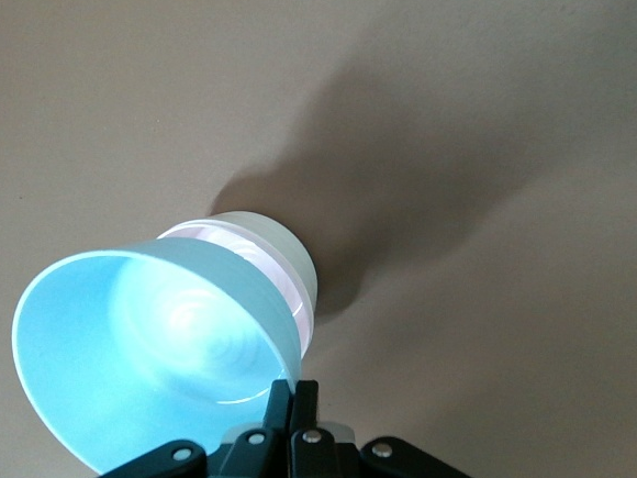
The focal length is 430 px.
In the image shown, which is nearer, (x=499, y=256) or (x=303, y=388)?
(x=303, y=388)

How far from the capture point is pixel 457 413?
0.29 metres

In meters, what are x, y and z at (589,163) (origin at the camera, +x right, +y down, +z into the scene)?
(0.140, -0.039, 0.217)

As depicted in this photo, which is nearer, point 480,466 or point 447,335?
point 447,335

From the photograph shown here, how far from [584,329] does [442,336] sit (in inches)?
3.30

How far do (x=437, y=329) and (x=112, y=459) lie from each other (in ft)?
0.64

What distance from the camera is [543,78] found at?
0.21 meters

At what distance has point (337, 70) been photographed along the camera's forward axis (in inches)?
9.33

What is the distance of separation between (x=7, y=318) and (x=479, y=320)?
0.42 metres

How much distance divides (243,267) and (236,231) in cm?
7.0

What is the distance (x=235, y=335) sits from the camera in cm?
20.1

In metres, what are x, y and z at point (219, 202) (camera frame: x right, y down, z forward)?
(-0.067, -0.024, 0.287)

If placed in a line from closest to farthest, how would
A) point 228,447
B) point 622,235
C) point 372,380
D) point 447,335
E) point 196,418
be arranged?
point 228,447 < point 196,418 < point 622,235 < point 447,335 < point 372,380

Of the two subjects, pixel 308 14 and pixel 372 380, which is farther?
pixel 372 380

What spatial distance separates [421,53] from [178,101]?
14.9cm

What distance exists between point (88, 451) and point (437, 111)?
228 mm

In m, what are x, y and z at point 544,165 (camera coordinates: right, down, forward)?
(0.120, -0.039, 0.224)

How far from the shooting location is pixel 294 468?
0.10 m

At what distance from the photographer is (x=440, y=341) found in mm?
279

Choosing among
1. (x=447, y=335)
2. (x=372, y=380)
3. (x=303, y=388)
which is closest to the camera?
(x=303, y=388)

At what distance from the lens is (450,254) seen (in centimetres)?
25.7

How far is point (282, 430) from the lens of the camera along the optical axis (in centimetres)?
12.5

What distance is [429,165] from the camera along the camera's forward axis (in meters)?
0.24
